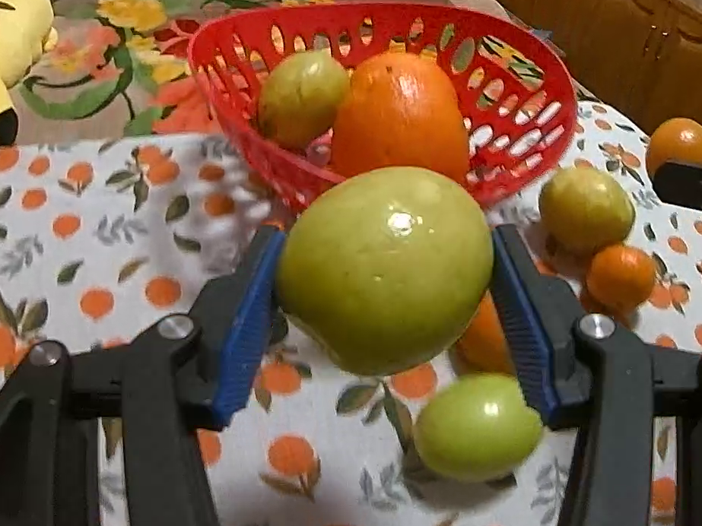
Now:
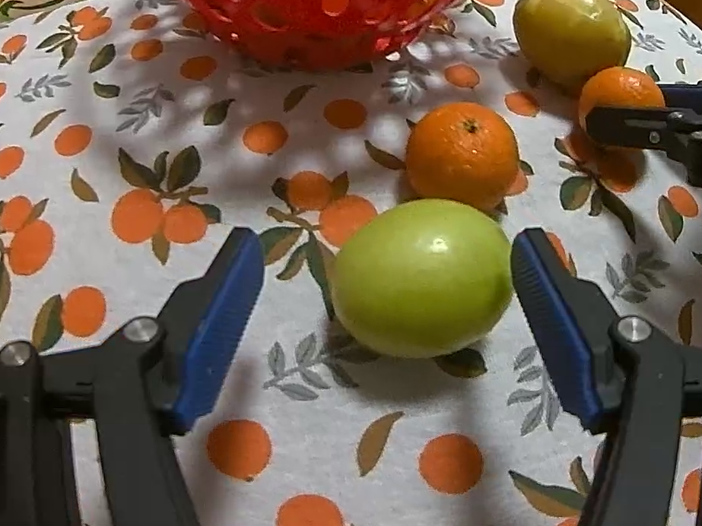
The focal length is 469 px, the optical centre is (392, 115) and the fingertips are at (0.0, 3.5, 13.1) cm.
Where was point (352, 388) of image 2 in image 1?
[422, 500]
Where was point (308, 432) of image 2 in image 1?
out of view
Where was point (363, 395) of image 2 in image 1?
[430, 505]
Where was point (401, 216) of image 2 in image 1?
[462, 387]
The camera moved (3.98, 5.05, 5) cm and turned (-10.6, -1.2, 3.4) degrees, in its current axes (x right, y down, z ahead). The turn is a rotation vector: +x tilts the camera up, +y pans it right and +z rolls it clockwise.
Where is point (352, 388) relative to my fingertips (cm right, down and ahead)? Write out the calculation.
In image 1: (422, 500)
Lens distortion: too large to triangulate
Depth ≈ 13.6 cm
Right of the camera ≈ -1.3 cm
Down from the camera ≈ 9.1 cm
Offset = (right, down, depth) − fingertips = (-1.3, 9.1, 13.6) − (0.0, 3.5, 13.1) = (-1.3, 5.6, 0.5) cm
Would the fingertips close on that exact spot? no
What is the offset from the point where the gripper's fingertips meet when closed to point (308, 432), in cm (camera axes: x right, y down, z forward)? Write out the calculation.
In image 1: out of view, so can't triangulate
Depth ≈ 12.2 cm
Right of the camera ≈ -2.7 cm
Down from the camera ≈ 10.1 cm
Offset = (right, down, depth) − fingertips = (-2.7, 10.1, 12.2) − (0.0, 3.5, 13.1) = (-2.7, 6.6, -0.9) cm
Would the fingertips close on that exact spot? no
